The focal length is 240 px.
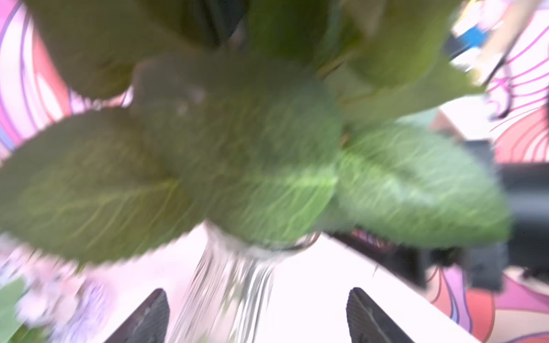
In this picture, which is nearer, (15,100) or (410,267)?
(410,267)

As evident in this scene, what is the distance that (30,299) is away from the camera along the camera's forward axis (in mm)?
180

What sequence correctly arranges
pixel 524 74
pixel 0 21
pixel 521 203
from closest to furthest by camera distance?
pixel 521 203
pixel 0 21
pixel 524 74

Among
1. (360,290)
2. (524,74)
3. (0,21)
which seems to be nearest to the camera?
(360,290)

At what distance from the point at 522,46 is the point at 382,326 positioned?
1.840 ft

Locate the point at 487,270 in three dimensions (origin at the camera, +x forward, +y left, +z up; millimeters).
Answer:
(110, -91, -40)

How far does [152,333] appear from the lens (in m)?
0.080

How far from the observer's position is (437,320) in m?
0.461

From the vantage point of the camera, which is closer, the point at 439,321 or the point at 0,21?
the point at 0,21

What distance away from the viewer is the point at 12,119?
382mm

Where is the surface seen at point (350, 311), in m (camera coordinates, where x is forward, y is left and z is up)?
(0.094, -0.029, -0.050)

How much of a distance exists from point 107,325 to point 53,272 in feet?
0.361

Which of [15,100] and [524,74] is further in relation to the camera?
[524,74]

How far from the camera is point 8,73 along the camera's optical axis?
14.13 inches

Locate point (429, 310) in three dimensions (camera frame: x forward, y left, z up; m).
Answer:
(0.479, -0.293, -0.247)

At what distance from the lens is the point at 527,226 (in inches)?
4.93

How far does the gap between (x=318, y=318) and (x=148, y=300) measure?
35.9 centimetres

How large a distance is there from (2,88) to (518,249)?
0.641 metres

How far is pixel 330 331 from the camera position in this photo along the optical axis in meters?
0.364

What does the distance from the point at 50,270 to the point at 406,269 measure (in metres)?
0.272

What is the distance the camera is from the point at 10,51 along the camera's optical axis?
0.351 m

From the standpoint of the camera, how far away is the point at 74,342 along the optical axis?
242mm

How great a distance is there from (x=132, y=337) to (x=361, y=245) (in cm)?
10.4
